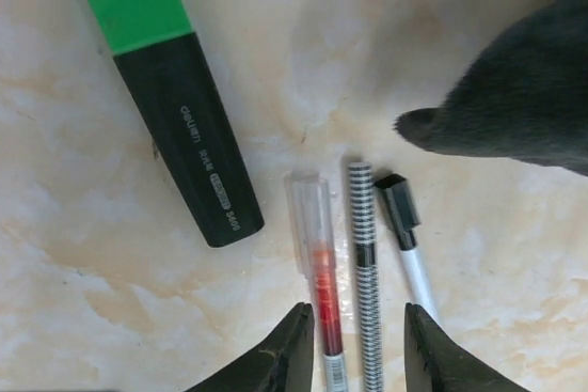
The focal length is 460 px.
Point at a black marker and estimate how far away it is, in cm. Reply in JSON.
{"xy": [199, 150], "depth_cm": 16.2}
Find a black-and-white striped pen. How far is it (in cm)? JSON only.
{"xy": [366, 268], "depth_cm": 21.3}
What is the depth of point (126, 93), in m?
0.16
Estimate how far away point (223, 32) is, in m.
0.17
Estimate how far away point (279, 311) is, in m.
0.21
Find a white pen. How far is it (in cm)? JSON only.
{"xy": [411, 251], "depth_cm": 21.4}
